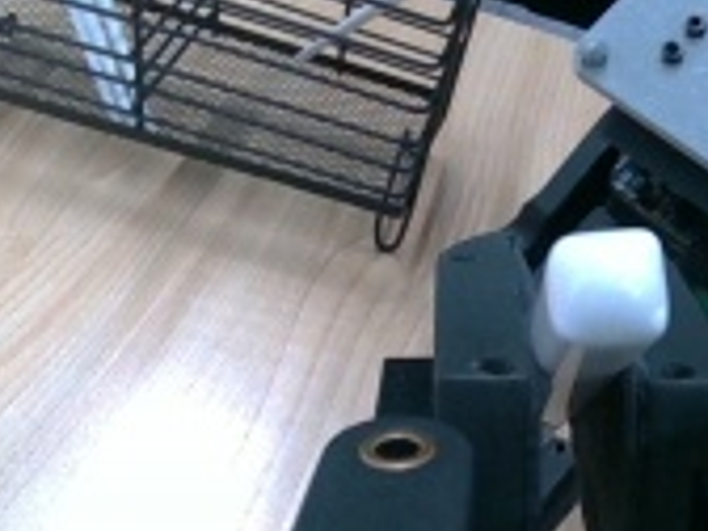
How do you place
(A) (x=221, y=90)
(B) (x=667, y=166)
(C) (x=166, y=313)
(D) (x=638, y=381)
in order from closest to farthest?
(D) (x=638, y=381) → (B) (x=667, y=166) → (C) (x=166, y=313) → (A) (x=221, y=90)

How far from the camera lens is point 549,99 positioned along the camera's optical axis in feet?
1.522

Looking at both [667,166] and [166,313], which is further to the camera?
[166,313]

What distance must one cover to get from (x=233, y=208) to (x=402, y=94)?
113mm

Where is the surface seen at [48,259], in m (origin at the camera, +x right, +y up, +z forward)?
(-0.109, 0.002, 0.354)

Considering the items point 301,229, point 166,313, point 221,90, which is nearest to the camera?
point 166,313

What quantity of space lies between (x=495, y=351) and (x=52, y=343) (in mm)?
269

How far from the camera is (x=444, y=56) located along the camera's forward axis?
31.8 centimetres

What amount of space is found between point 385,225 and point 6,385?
0.511ft

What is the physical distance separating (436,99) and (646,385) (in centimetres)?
26.2

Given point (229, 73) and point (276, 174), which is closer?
point (276, 174)

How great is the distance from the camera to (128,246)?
362 mm

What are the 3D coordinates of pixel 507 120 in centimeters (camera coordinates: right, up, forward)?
(7.6, 7.1, 44.8)

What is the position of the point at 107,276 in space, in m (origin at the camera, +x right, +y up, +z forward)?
(-0.088, -0.004, 0.351)

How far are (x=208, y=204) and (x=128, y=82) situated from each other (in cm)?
5.7

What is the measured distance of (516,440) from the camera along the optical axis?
8.1cm

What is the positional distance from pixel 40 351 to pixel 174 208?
0.271 feet

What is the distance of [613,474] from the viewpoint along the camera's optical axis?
8.7cm

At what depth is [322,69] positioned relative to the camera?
17.57 inches

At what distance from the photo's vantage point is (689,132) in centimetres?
18.9

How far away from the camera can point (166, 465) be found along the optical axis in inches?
11.84

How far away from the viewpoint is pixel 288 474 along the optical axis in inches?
11.91

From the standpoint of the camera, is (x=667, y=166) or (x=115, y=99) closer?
(x=667, y=166)
